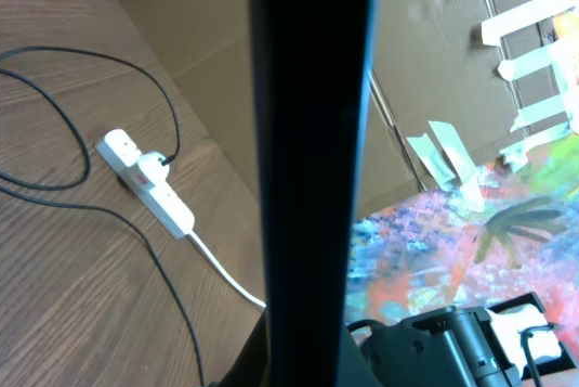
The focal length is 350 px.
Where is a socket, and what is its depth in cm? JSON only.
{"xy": [139, 168], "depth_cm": 53.9}
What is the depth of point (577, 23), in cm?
81.4
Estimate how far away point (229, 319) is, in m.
0.659
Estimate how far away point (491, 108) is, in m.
0.903
